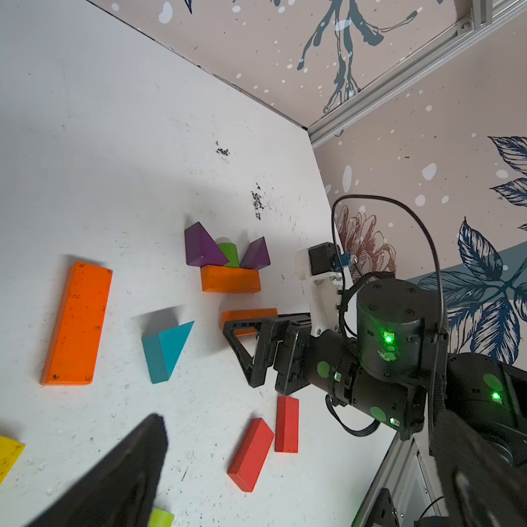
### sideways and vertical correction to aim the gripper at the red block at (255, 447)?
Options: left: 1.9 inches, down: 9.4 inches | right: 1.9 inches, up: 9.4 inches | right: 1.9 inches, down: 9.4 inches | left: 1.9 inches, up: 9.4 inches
left: 1.9 inches, down: 9.4 inches

